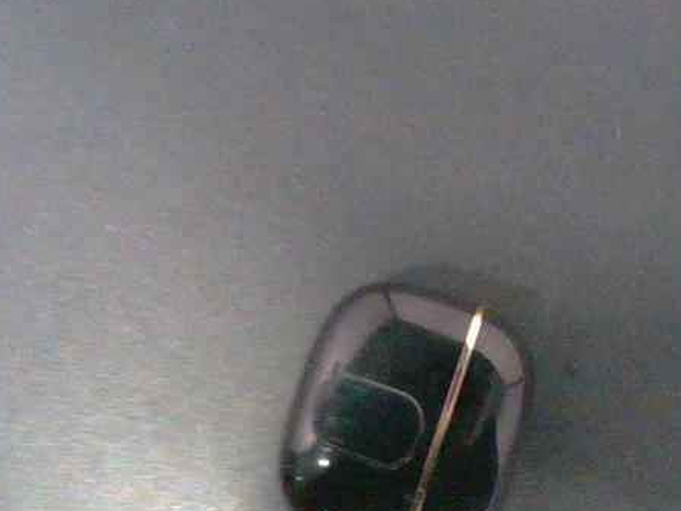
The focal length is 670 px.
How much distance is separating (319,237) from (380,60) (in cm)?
4.3

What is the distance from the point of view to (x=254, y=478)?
0.145m

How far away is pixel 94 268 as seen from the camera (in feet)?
0.517

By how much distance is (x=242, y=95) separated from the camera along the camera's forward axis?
0.156 metres

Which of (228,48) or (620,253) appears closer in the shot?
(620,253)

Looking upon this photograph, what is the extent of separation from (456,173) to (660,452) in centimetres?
7.2

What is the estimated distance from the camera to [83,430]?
0.153 meters

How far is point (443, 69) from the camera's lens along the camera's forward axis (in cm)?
14.8

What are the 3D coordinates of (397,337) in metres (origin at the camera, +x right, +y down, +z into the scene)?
(0.011, 0.015, 0.123)

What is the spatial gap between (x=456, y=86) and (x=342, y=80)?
0.086 ft

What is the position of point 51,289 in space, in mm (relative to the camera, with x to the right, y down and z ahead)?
(-67, 8, 159)

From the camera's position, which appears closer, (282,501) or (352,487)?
(352,487)

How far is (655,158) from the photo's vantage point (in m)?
0.137

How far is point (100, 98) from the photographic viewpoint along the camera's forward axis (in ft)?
0.535

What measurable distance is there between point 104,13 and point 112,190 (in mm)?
45

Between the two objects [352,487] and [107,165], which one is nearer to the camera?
[352,487]

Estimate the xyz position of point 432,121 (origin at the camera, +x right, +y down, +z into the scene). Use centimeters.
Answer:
(2.1, -3.0, 14.7)

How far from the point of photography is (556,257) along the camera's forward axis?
0.455 feet

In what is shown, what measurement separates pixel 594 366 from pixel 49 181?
0.132 meters

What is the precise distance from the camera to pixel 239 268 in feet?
0.496
